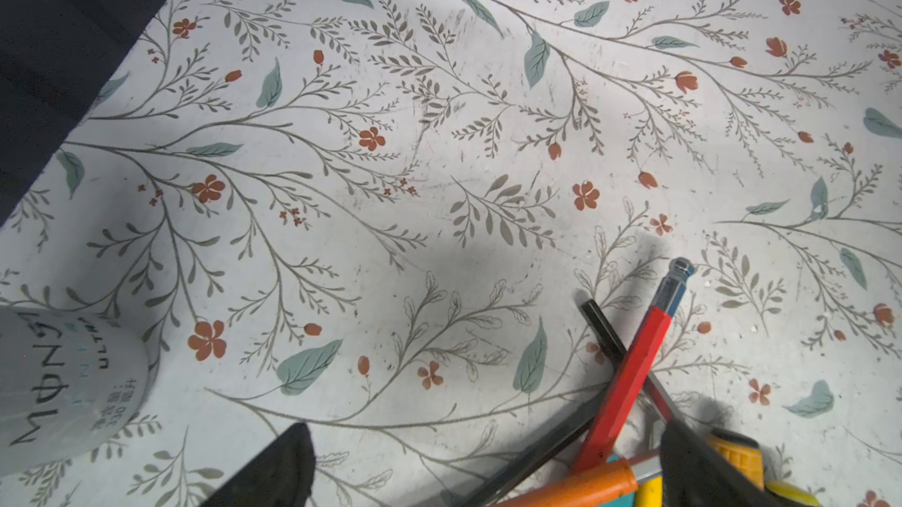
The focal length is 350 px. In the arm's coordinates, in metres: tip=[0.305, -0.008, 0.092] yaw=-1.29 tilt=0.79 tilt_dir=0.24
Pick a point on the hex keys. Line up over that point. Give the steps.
Hex keys: pixel (625, 378)
Where the gripper would land: (474, 410)
Offset right in the image ≈ 0.068 m
Offset up in the image ≈ 0.014 m
Image right, in the arm's axes = (cos(yaw), sin(yaw)) = (cos(-1.29), sin(-1.29)) = (0.277, -0.961)
Image up, in the arm's axes = (-sin(yaw), cos(yaw)) = (0.961, 0.277)
Move = offset right × image right + offset up × image up = 0.068 × (0.277, -0.961) + 0.014 × (0.961, 0.277) = (0.032, -0.061) m
Target = tip + move = (0.305, -0.008) + (0.032, -0.061) = (0.337, -0.069) m
Length of the move = √(0.032² + (-0.061)²) = 0.069 m
Lined up to begin with (within 0.02 m)? 0.069 ≥ 0.02, so no
